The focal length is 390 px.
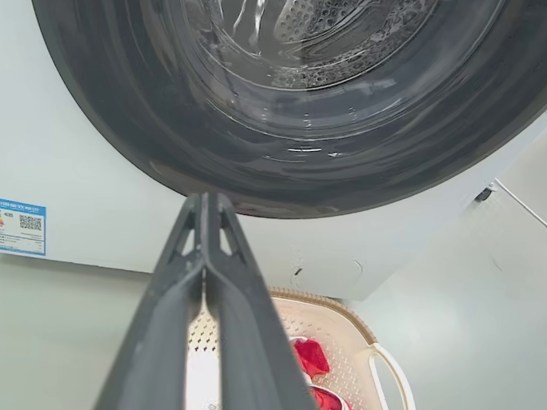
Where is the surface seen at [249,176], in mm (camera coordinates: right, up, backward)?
(-29, 34, -456)

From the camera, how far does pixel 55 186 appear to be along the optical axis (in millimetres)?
448

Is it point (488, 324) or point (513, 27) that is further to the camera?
point (488, 324)

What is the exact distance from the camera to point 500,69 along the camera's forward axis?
16.33 inches

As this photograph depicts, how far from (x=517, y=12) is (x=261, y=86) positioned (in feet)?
0.786

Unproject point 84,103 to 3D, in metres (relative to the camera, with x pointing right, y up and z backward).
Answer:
(-0.183, 0.100, -0.354)

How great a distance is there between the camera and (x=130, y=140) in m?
0.393

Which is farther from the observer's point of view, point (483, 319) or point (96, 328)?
point (483, 319)

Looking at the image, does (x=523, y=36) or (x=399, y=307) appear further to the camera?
(x=399, y=307)

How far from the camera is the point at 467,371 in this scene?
33.21 inches

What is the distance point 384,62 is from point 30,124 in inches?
15.18

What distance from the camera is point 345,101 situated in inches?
17.64

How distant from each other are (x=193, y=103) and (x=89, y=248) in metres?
0.285

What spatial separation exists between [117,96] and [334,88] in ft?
0.770

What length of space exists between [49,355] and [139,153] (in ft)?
0.945

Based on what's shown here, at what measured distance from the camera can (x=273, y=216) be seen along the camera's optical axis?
515 millimetres

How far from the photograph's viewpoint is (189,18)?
354 mm

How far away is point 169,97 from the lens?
379mm

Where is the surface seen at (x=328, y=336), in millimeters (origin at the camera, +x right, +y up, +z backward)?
(69, -171, -533)

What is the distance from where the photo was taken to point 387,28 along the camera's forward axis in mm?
421

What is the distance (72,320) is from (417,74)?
52.0 cm
